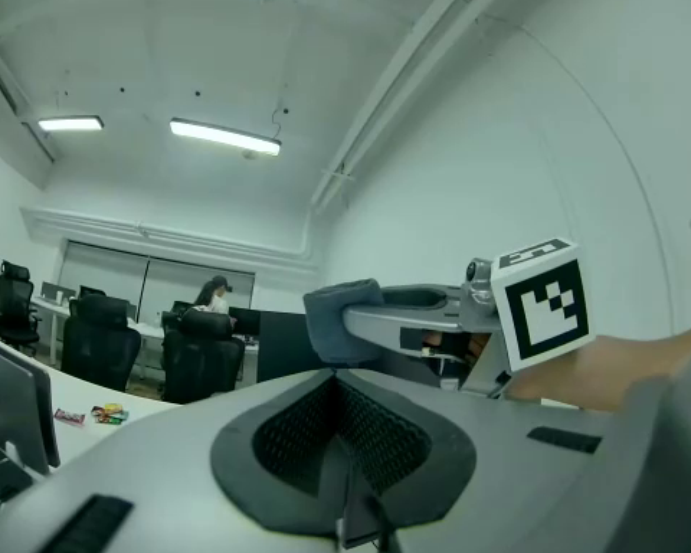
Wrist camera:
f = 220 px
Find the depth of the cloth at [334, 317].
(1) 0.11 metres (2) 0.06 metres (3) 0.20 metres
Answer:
(3) 0.20 metres
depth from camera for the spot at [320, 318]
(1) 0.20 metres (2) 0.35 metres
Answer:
(1) 0.20 metres
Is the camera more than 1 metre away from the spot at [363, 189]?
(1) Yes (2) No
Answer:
(1) Yes
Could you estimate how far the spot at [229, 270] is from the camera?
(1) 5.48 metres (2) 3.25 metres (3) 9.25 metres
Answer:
(2) 3.25 metres
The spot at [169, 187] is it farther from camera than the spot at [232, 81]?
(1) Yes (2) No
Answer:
(1) Yes
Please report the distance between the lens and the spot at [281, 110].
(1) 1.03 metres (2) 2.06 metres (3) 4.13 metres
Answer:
(2) 2.06 metres
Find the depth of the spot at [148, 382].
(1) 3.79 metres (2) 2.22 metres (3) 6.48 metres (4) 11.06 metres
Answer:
(2) 2.22 metres
